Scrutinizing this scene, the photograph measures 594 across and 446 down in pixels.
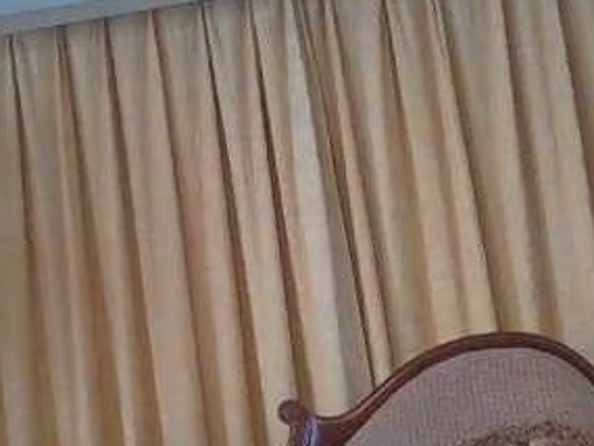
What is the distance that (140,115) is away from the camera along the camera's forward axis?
2.809 meters

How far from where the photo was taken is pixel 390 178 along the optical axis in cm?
275.4

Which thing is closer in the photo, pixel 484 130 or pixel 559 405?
pixel 559 405

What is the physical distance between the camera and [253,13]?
2.851 metres

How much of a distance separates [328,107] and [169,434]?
1.202 metres

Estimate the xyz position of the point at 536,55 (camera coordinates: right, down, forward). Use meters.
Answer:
(0.777, -0.540, 2.813)

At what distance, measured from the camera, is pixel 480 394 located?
2011mm

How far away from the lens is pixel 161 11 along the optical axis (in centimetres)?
287.9

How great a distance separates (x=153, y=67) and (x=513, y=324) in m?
1.461

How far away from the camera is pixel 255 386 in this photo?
8.572ft

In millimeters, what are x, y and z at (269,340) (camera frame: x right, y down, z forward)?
(-88, 381, 2613)

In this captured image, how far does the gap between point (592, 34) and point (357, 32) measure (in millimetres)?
759

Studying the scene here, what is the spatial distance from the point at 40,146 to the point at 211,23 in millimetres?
723

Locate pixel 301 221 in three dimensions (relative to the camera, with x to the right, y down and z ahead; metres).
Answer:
(0.010, 0.001, 2.676)

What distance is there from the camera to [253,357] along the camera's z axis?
262.8 cm

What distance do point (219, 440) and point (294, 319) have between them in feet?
1.518

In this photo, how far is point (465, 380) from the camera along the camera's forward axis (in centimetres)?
204.0

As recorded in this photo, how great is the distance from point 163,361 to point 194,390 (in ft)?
0.468

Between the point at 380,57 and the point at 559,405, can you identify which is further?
the point at 380,57

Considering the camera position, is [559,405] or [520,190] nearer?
[559,405]

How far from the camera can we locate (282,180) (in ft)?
8.917
